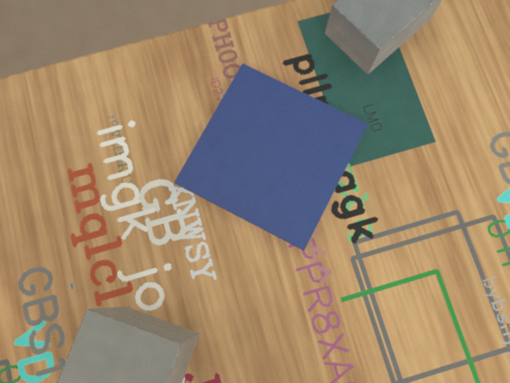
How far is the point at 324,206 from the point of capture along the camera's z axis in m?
0.262

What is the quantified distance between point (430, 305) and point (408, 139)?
8.9 cm

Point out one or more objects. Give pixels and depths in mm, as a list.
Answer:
- tile (272, 155): 268 mm

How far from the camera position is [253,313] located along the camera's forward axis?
0.253m

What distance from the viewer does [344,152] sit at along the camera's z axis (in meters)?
0.268

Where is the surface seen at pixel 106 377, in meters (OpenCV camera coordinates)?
(-0.057, 0.071, 0.190)

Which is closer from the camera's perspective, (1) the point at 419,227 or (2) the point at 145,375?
(2) the point at 145,375

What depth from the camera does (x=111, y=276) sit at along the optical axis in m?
0.258

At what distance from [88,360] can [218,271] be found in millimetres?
84

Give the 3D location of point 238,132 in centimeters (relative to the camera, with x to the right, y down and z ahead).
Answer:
(-0.9, -3.2, 27.1)

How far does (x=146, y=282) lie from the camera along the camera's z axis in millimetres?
257

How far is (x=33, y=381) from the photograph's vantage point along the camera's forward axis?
247 millimetres

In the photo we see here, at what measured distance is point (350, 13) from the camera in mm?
256

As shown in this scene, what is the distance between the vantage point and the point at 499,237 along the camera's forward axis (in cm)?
26.0

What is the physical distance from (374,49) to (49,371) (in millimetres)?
231

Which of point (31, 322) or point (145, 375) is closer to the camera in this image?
point (145, 375)

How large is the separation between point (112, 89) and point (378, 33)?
14.7cm

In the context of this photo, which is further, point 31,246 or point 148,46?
point 148,46
